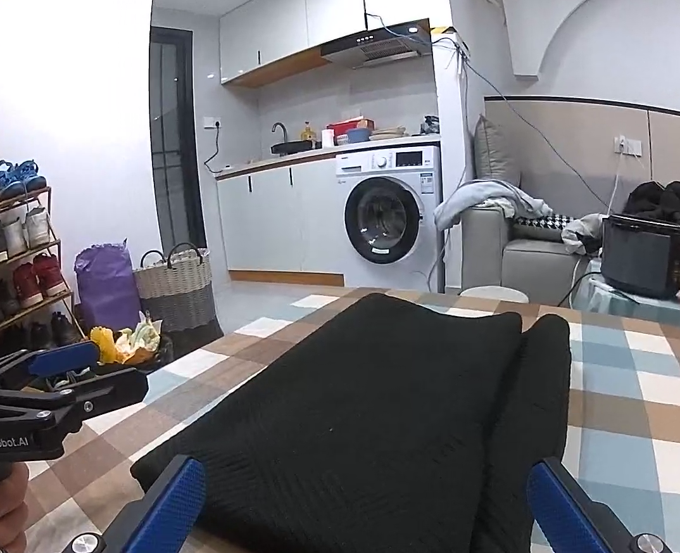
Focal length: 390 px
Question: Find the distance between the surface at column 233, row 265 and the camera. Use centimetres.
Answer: 349.5 cm.

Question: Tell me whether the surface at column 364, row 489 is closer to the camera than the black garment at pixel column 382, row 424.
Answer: Yes.

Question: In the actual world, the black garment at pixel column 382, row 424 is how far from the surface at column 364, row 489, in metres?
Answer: 0.068 m.

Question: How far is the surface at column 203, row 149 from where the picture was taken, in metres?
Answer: 3.309 m.

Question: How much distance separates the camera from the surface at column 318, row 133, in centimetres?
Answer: 320.8 cm.

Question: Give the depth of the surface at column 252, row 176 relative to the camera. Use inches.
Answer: 123.7 in.

